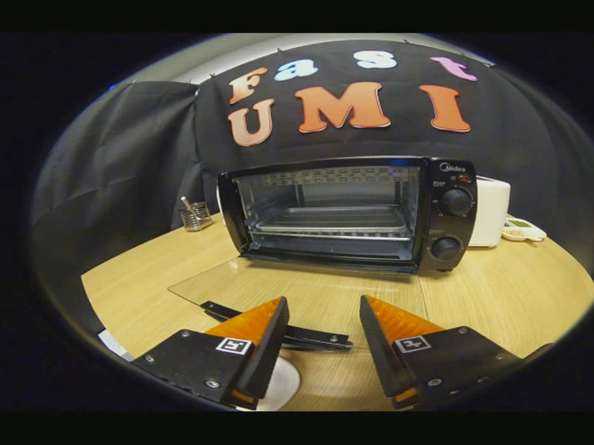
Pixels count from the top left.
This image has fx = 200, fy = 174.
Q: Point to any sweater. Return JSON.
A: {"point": null}
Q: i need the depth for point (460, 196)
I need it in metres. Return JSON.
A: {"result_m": 0.15}
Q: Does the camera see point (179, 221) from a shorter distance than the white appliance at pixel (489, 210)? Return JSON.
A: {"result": false}
